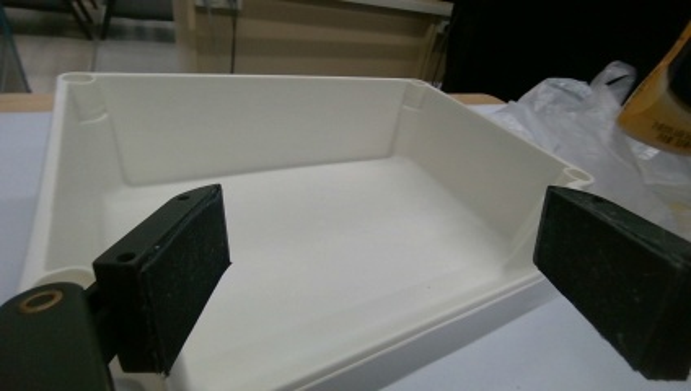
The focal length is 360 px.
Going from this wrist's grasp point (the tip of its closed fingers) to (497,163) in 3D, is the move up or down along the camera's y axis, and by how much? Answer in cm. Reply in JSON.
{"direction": "up", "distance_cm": 3.3}

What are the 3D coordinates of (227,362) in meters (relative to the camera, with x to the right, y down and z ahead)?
(-0.060, 0.084, 0.177)

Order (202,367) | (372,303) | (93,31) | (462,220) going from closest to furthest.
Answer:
(202,367) < (372,303) < (462,220) < (93,31)

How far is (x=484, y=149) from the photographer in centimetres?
29.7

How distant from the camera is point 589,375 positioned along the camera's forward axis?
20.3cm

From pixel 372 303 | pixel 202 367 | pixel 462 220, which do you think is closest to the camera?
pixel 202 367

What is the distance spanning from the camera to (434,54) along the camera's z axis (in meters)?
1.90

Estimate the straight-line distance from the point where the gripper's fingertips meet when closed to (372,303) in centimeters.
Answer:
12.3

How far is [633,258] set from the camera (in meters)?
0.07

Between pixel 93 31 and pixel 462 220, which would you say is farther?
pixel 93 31

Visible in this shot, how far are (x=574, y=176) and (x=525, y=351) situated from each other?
0.12 metres

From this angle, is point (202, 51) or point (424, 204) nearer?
point (424, 204)

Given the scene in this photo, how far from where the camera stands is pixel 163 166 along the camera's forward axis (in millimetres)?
272

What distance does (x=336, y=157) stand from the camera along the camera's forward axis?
0.35m

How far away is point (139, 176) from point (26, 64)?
8.495ft

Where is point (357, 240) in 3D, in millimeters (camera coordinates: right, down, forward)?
(9, 34, 266)

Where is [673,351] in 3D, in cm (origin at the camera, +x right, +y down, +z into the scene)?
(6.0, 2.8, 6.4)

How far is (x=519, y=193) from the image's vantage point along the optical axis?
0.899 ft

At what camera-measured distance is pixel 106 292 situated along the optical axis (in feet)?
0.21

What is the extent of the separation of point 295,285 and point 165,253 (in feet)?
0.53

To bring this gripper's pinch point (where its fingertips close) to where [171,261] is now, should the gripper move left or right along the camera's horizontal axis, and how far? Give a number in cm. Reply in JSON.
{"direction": "left", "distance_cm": 4.5}

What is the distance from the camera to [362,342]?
0.20 metres

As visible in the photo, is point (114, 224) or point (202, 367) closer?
point (202, 367)

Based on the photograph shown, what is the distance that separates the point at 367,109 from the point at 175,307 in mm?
290

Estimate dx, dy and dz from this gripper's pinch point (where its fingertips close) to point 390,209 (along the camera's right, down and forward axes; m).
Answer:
(0.029, 0.004, 0.191)

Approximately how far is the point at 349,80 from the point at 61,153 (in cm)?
22.2

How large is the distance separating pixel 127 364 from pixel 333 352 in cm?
13.8
